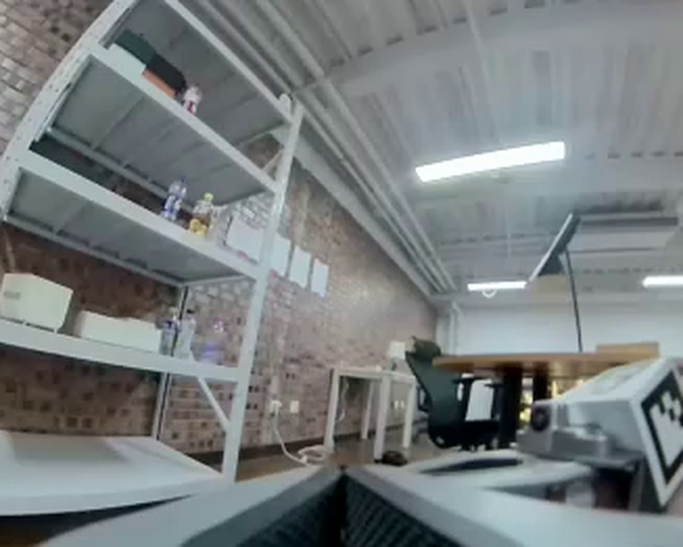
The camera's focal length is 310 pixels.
**Question:** Depth reading at the surface at <564, 180>?
a) 4.6 ft
b) 9.0 ft
c) 2.3 ft
d) 17.7 ft
**Answer:** b

**Question:** Distance of the surface at <339, 42> from the lens?
a) 2.6 ft
b) 6.8 ft
c) 4.2 ft
**Answer:** b

**Question:** Please tell me the depth of the surface at <508, 287> as seen from the camera.
a) 13.7 ft
b) 7.2 ft
c) 49.9 ft
d) 26.1 ft
**Answer:** a

**Question:** Could you estimate how far the surface at <136, 59> is from the camera?
a) 1.8 ft
b) 2.7 ft
**Answer:** b

**Question:** Distance, the surface at <573, 149> to the surface at <564, 180>?
a) 1.1 ft
b) 1.8 ft
**Answer:** a

**Question:** Along the viewing direction, how far away is the surface at <573, 149>?
a) 15.9 ft
b) 8.3 ft
**Answer:** b

**Question:** How far is it from the surface at <391, 65> over to the surface at <422, 280>?
a) 10.8 ft
b) 19.9 ft
**Answer:** a

**Question:** The surface at <391, 65> is how far from the camera?
a) 29.0 ft
b) 62.0 ft
c) 13.6 ft
d) 6.3 ft
**Answer:** d

